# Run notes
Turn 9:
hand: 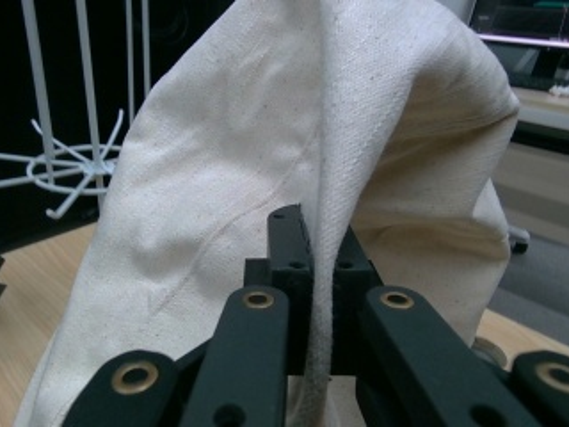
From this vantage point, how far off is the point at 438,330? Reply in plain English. 6.3cm.
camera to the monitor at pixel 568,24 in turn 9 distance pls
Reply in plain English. I'd say 136.1cm.
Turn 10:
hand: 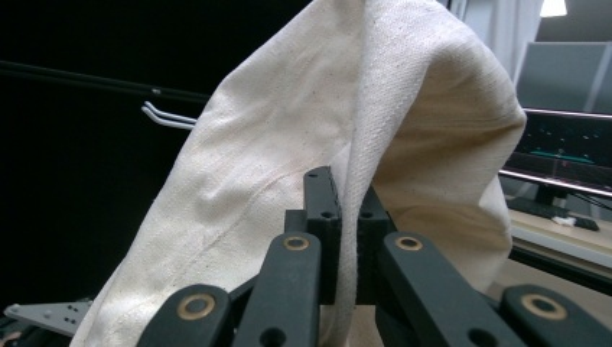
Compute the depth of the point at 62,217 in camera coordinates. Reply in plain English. Estimated at 87.6cm.
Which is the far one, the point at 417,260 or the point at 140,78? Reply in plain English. The point at 140,78 is the farther one.
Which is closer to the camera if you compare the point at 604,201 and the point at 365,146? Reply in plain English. The closer one is the point at 365,146.
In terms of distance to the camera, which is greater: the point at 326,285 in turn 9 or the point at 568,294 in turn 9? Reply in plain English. Farther: the point at 568,294 in turn 9
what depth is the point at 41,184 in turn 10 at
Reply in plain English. The camera is 83.5cm from the point at 41,184 in turn 10.
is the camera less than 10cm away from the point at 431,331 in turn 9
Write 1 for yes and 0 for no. 1
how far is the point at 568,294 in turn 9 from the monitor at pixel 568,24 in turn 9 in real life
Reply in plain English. About 103.4cm.
